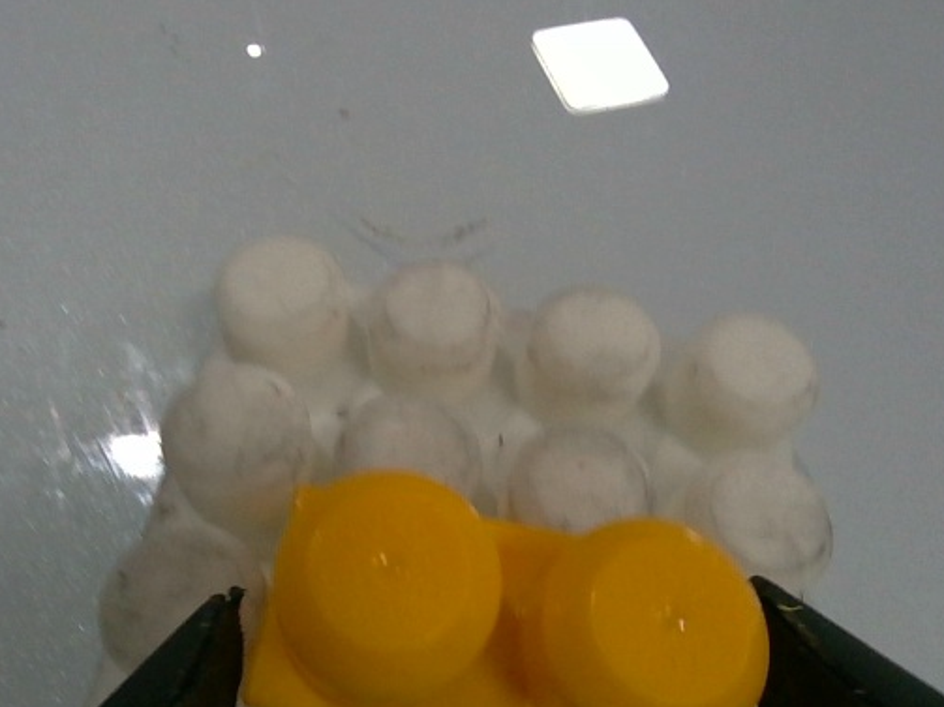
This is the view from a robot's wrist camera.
> am i left of the yellow block located at 603,651
Yes.
